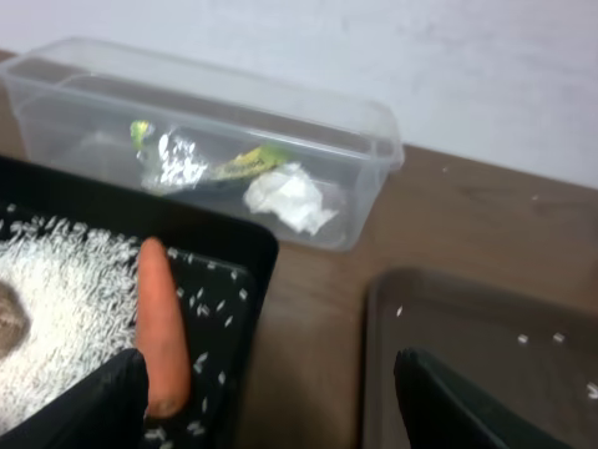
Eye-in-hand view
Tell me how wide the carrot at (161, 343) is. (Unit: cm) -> Close to 2.5 cm.
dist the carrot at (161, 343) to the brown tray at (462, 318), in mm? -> About 234 mm.
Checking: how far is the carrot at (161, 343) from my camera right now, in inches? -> Close to 8.7 in.
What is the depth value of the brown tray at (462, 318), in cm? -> It's roughly 32.0 cm from the lens.
